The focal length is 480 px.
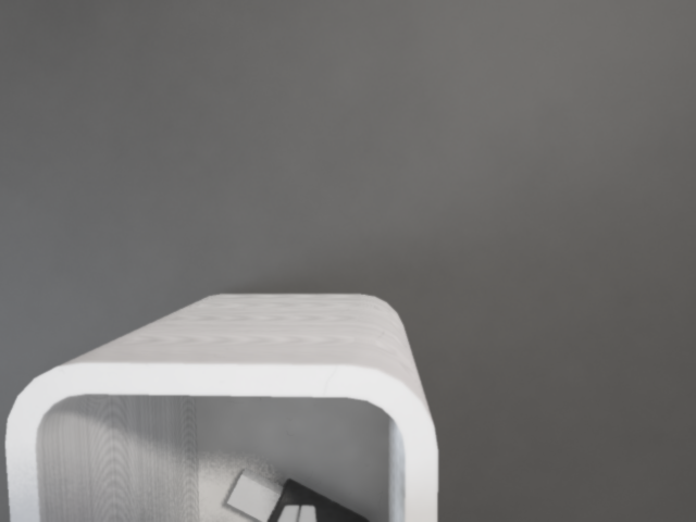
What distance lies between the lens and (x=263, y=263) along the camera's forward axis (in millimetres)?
181

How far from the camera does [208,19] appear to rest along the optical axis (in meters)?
0.174

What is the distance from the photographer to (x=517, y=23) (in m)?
0.169

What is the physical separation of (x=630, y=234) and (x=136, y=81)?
0.623 ft

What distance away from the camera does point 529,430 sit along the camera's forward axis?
18.1cm

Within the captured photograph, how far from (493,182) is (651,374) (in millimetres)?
93

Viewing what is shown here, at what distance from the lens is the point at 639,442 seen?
7.07 inches

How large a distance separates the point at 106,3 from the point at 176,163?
63 mm

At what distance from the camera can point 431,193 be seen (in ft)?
0.577

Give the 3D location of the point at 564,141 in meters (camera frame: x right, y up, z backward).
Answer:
(0.078, 0.043, -0.172)

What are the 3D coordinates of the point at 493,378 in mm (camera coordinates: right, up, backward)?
(55, -45, -180)

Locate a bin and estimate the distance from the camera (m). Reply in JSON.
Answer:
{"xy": [230, 435], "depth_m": 0.184}

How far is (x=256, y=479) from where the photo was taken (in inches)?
6.90

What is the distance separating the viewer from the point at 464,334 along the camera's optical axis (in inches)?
7.07

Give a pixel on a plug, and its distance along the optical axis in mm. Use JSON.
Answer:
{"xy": [275, 496], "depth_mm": 173}

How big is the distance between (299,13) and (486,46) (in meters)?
0.068
